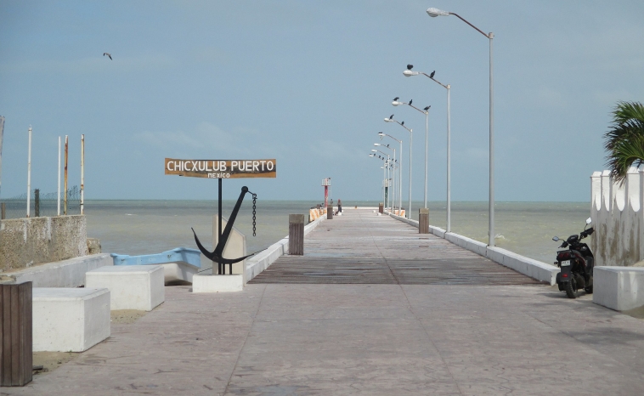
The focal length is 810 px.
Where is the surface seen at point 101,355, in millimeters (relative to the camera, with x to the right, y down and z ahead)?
(-2631, 1881, 9695)

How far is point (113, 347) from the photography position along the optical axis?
1024 centimetres

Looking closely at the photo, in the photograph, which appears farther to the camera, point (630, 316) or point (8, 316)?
point (630, 316)

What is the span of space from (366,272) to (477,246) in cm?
844

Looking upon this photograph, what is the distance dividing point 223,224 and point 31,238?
13.0ft

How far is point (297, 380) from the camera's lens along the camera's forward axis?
8398 millimetres

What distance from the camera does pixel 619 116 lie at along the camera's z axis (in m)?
19.4

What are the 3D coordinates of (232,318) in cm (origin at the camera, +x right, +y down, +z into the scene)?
(-141, 190, 1282)

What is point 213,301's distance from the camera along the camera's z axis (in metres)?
15.0

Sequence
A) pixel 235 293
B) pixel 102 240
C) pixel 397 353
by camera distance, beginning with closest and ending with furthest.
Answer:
pixel 397 353 < pixel 235 293 < pixel 102 240

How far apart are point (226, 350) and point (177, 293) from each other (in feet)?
21.5

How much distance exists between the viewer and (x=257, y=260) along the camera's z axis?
21.7 m

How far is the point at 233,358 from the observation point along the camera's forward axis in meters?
9.59

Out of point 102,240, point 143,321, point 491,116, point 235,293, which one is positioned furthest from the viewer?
point 102,240

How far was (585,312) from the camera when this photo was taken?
13492 mm

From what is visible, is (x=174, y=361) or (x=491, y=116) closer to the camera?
(x=174, y=361)

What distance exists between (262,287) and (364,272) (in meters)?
4.67

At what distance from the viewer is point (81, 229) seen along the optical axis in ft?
65.1

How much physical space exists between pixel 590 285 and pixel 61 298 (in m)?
10.3

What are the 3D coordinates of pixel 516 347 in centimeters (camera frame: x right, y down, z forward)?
(244, 188, 1021)

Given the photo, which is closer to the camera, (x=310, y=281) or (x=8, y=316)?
(x=8, y=316)

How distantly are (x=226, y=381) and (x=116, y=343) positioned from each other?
105 inches

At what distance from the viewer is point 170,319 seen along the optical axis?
1259 centimetres
